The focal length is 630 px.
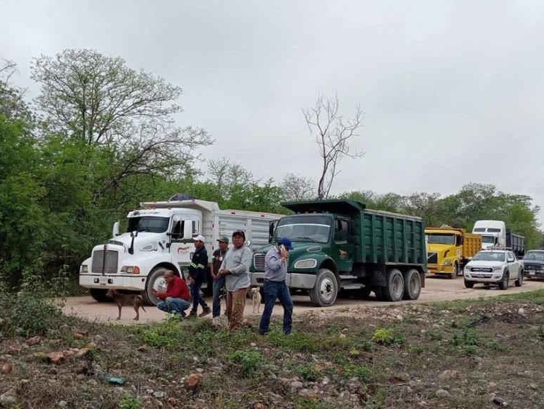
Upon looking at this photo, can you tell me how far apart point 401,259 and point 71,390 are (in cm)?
1427

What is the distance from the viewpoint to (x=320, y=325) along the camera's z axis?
1184 centimetres

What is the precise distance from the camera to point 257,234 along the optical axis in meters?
19.8

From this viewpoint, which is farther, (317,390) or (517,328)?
(517,328)

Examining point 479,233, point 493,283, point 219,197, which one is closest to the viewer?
point 493,283

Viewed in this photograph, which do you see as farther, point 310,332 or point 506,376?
point 310,332

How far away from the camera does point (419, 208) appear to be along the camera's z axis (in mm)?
69373

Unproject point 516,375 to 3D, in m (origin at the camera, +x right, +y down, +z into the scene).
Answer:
(3.12, 2.18, 7.92)

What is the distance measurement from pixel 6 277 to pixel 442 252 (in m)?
23.3

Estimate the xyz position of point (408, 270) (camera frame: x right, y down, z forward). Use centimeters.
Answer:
(429, 207, 1965)

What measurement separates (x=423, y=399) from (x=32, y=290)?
19.5 feet

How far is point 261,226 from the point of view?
2000 cm

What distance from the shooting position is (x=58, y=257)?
19.7 m

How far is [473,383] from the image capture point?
24.7ft

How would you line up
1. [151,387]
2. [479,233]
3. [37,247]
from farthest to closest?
[479,233], [37,247], [151,387]

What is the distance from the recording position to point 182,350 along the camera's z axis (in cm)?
826

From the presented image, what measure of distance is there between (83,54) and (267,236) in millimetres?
12751

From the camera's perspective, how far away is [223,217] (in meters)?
18.4

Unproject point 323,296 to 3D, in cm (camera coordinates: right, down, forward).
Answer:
(131, 233, 1594)

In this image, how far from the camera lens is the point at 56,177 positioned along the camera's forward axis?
18.4 m

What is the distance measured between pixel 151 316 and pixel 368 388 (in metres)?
7.16

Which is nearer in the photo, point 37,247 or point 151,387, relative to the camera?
point 151,387

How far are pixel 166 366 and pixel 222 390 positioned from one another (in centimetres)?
94
